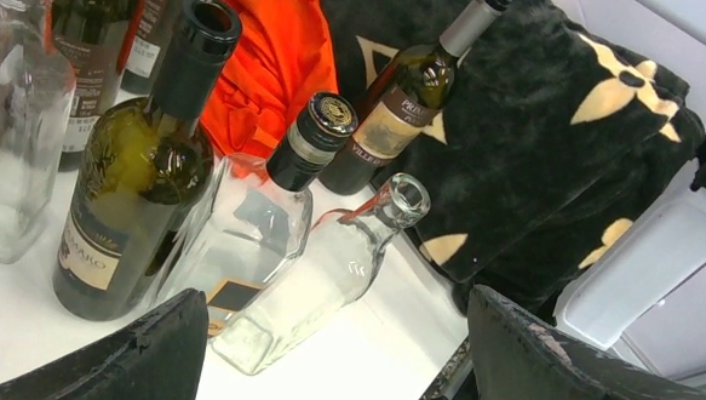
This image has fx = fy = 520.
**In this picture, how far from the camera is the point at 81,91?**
15.7 inches

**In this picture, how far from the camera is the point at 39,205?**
15.0 inches

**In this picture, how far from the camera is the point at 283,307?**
14.9 inches

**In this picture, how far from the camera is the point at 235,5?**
25.3 inches

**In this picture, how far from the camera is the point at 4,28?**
10.3 inches

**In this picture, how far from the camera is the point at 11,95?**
11.3 inches

